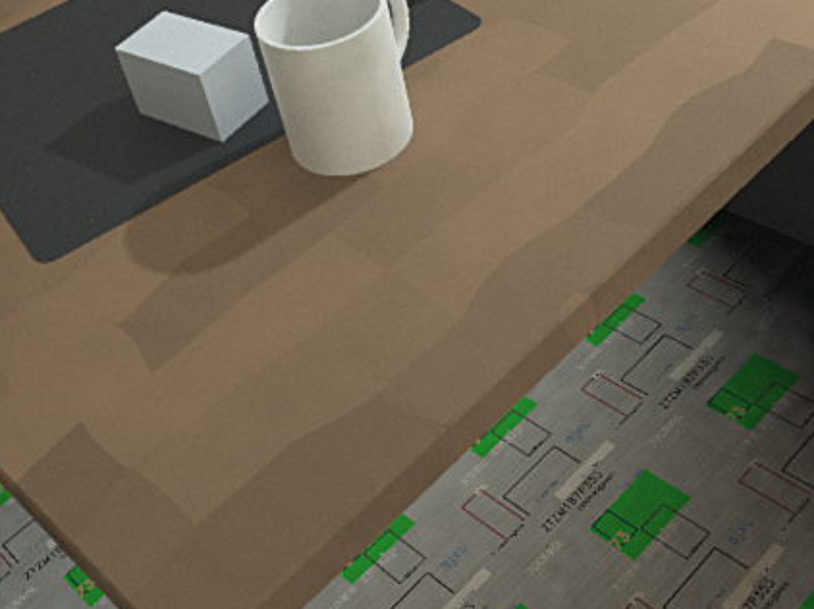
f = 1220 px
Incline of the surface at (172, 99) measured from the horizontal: 90 deg
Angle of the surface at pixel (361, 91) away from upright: 0 deg
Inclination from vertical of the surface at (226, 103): 0 deg
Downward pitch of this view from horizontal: 45 deg
